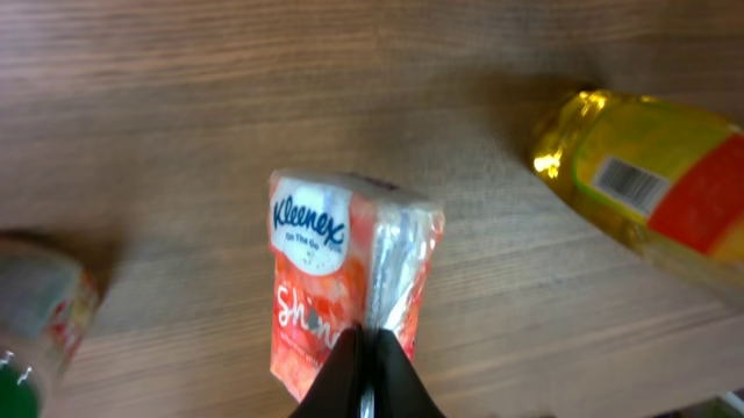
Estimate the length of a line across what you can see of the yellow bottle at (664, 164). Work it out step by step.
Actual size ≈ 6.4 cm
Edges: (627, 245), (690, 108)
Size in pixels = √((690 − 627)² + (245 − 108)²) = 151 px
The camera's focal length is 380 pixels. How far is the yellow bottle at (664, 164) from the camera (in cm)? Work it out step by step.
Distance from the camera = focal length × actual size / size in pixels = 380 × 6.4 / 151 = 16.1 cm
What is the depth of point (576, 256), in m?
0.264
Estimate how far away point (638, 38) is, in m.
0.195
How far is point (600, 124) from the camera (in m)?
0.179
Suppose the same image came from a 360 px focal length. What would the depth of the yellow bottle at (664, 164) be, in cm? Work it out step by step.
Distance from the camera = focal length × actual size / size in pixels = 360 × 6.4 / 151 = 15.3 cm
